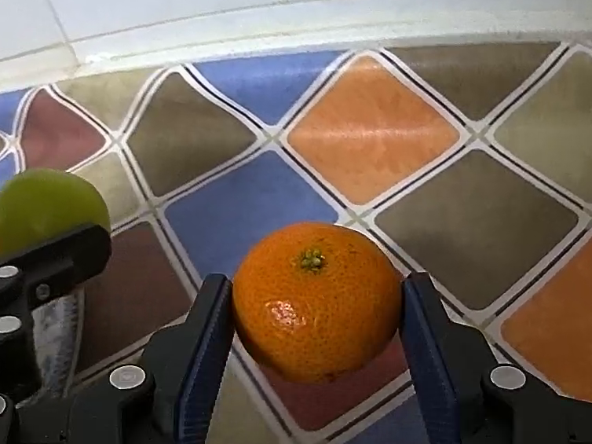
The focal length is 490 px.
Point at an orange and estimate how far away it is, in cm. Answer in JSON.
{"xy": [316, 293], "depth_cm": 10.2}
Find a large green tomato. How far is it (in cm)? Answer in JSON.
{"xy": [41, 204], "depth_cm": 15.4}
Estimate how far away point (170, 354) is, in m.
0.084
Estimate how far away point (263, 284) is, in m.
0.105
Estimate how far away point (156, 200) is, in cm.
25.0
